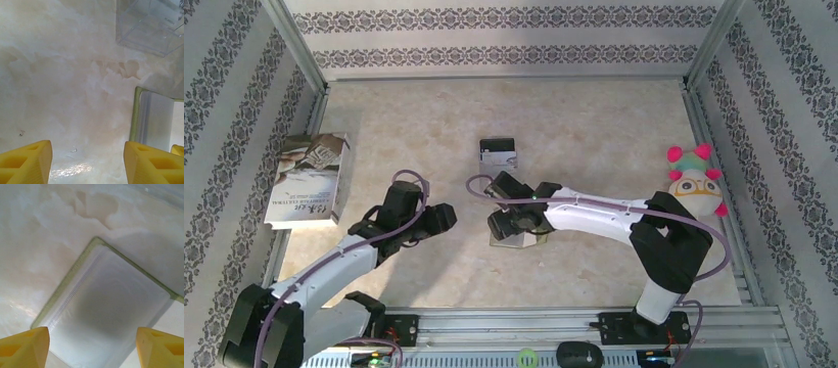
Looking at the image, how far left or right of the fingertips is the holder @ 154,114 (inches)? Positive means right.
+4.1
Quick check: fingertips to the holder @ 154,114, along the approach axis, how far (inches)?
5.0
